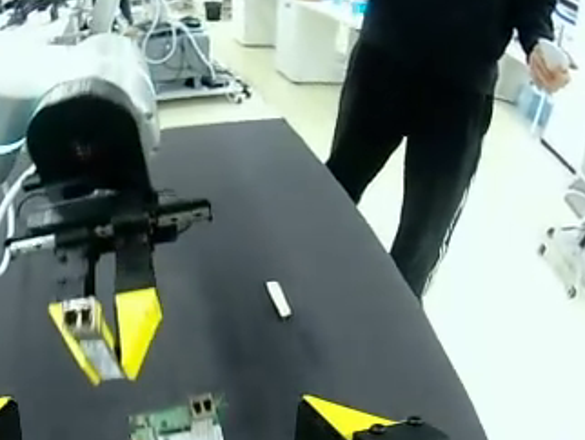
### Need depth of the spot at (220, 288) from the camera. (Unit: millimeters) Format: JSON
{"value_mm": 474}

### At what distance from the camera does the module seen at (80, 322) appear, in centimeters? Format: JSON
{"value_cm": 12.5}

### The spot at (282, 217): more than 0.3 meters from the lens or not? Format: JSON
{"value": true}

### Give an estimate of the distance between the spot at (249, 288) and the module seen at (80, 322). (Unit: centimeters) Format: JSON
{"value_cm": 36.1}

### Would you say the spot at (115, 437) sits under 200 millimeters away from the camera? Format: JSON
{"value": false}

